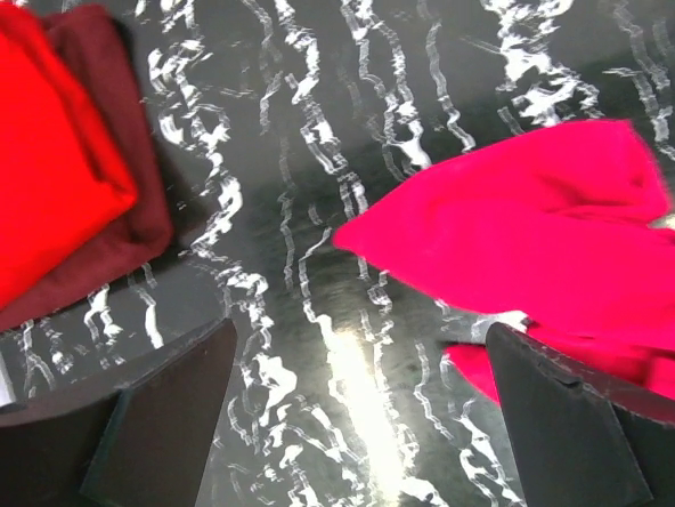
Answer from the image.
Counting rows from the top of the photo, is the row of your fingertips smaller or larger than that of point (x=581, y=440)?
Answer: smaller
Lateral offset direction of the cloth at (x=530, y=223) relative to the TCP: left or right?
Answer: right
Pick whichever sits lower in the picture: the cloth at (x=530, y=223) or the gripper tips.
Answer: the gripper tips
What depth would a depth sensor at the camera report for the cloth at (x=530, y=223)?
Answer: 0.287 m
